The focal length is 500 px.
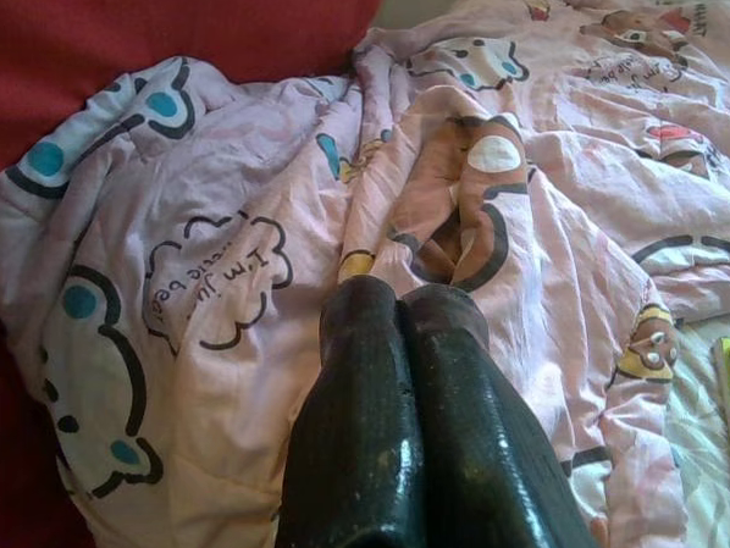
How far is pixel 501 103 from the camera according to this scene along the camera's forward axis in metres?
0.68

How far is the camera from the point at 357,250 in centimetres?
37.6

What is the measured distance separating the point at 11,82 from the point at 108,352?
7.92 inches

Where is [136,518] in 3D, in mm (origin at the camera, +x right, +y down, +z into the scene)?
(-194, 206, 407)

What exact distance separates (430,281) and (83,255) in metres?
0.27

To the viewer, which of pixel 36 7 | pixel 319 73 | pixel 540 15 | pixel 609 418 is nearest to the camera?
pixel 36 7

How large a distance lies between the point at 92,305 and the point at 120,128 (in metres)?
0.14

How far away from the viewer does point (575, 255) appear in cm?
41.9

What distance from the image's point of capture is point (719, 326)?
1.497 ft

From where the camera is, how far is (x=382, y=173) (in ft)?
1.40

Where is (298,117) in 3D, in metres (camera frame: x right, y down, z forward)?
(-0.067, -0.155, 0.487)

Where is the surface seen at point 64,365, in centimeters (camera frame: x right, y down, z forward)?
(-24.4, 7.4, 39.0)

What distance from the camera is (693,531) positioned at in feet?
1.07

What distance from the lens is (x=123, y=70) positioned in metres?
0.42

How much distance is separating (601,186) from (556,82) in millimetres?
325

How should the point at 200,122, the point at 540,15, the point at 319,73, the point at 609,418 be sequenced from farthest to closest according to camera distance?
the point at 540,15, the point at 319,73, the point at 200,122, the point at 609,418

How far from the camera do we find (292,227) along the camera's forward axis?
388mm

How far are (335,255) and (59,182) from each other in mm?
226

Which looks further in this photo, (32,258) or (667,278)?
(667,278)

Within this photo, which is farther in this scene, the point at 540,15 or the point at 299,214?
the point at 540,15

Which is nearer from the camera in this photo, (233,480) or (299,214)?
(233,480)

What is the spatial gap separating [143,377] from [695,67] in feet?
3.14

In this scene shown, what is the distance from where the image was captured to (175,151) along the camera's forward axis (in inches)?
15.99
